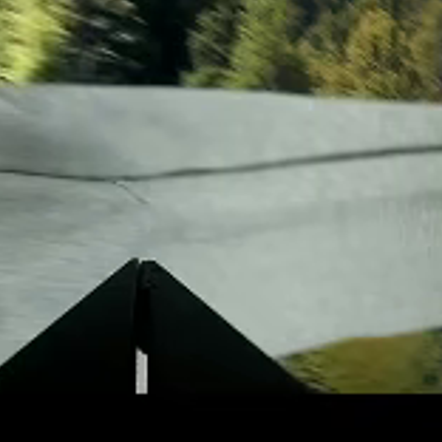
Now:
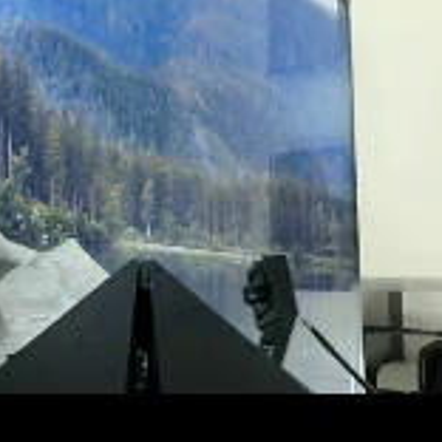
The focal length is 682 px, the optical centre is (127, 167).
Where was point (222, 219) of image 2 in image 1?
out of view
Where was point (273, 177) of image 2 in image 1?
out of view
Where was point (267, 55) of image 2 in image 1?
out of view
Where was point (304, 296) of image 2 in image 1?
out of view
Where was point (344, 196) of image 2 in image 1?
out of view
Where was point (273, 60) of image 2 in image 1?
out of view
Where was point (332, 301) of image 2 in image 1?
out of view
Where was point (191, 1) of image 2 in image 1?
out of view
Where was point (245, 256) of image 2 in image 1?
out of view
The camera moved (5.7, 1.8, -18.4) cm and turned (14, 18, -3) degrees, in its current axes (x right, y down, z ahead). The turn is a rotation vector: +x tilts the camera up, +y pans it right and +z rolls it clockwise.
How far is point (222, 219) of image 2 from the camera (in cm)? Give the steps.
In image 1: out of view, so can't triangulate
Depth ≈ 92.2 cm
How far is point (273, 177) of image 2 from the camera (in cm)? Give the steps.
In image 1: out of view, so can't triangulate
Depth ≈ 103.1 cm
